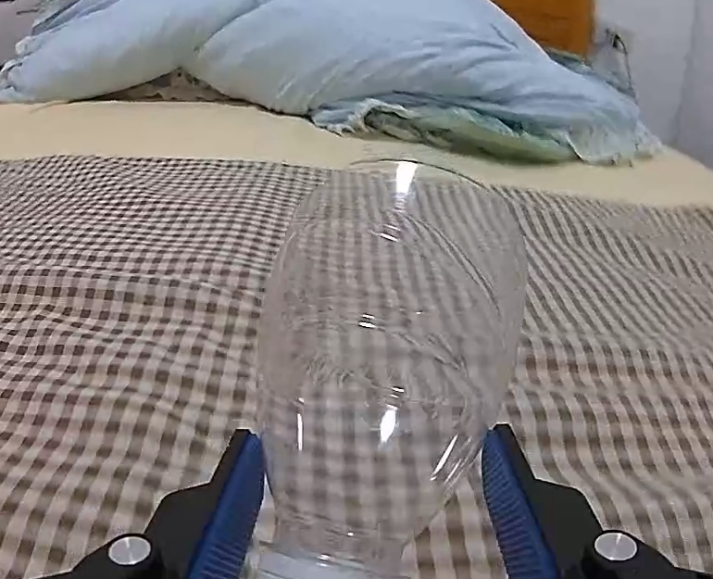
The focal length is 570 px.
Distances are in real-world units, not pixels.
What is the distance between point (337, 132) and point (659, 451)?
731mm

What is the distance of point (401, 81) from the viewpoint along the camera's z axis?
0.82m

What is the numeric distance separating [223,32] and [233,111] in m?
0.18

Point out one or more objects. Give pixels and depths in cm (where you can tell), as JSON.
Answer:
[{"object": "checked blanket", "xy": [701, 383], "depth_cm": 29.1}, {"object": "clear bottle", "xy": [387, 348]}]

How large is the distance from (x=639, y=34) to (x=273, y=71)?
4.347 feet

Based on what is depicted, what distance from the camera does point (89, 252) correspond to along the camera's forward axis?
37.9 centimetres

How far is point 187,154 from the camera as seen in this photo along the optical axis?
2.261ft

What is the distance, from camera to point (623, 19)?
1561 mm

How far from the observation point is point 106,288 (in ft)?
1.09

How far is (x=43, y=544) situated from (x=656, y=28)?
6.647 feet

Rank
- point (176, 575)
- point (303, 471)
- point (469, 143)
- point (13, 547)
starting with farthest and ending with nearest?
point (469, 143)
point (13, 547)
point (303, 471)
point (176, 575)

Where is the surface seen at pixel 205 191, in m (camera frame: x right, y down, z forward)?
(-0.148, -0.096, 0.541)

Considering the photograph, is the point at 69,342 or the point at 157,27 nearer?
the point at 69,342

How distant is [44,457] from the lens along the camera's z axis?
20.4 centimetres

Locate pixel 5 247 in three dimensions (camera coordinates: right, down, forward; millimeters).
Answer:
(-271, -32, 379)

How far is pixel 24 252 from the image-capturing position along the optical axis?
37.2cm

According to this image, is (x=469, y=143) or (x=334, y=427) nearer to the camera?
(x=334, y=427)

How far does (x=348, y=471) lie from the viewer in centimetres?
11.2
